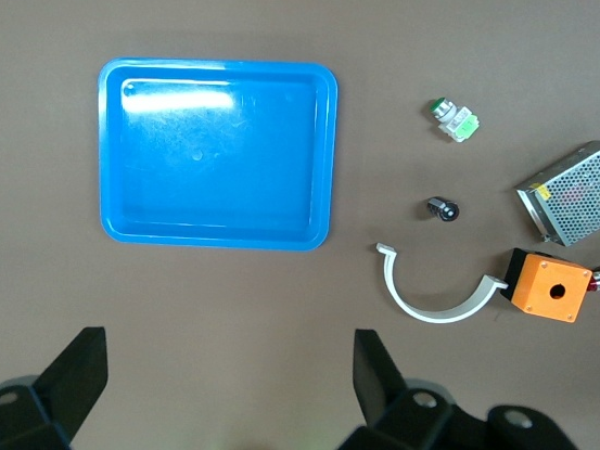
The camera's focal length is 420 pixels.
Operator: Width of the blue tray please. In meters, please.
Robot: Around 0.333 metres.
